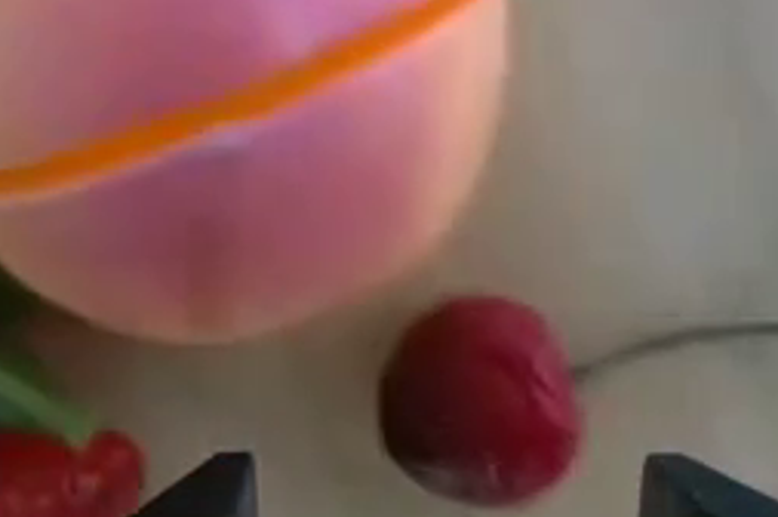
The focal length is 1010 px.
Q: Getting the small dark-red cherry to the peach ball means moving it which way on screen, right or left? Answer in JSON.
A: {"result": "left"}
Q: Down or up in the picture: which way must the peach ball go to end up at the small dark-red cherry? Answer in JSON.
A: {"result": "down"}
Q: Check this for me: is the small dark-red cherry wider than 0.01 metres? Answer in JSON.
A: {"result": true}
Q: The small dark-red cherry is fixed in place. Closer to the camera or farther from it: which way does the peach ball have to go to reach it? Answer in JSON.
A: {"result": "farther"}
